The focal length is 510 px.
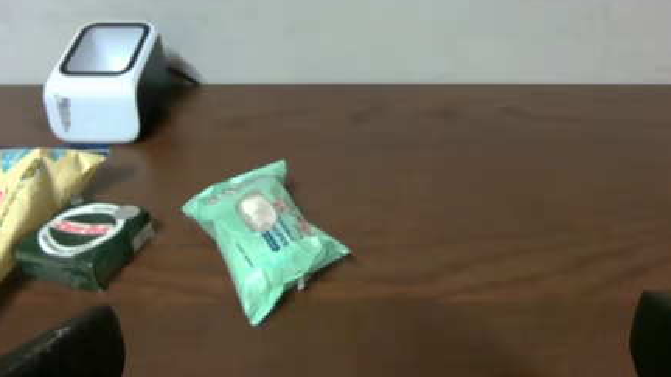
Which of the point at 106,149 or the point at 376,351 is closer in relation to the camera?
the point at 376,351

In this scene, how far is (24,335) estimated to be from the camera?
1.028 feet

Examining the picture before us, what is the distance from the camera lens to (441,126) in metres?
0.515

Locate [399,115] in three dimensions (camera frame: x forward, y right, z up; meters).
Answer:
(0.539, 0.070, 0.079)

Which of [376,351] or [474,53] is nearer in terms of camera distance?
[376,351]

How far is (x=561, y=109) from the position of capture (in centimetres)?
54.2

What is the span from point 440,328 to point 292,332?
0.088m

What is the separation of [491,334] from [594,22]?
17.03 inches

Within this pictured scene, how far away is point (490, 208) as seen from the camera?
39.9 cm

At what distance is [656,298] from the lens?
8.6cm

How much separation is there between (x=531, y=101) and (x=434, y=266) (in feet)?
0.998

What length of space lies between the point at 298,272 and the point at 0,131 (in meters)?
0.406

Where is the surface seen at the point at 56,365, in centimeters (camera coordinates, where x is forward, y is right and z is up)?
(8.0, -4.2, -2.7)

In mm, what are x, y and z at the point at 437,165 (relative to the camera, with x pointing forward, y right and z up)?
(455, 93, 22)

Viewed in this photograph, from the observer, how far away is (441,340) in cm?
29.7

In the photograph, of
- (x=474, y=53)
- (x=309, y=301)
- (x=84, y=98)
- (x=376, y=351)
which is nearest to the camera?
(x=376, y=351)

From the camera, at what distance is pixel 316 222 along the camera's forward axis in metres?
0.393

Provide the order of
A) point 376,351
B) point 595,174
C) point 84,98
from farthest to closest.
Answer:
point 84,98 → point 595,174 → point 376,351

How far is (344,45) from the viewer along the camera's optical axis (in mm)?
588

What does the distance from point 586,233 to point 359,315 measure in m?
0.187

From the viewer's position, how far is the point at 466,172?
1.456 ft

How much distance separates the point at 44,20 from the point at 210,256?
1.348 feet

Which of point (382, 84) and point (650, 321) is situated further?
point (382, 84)
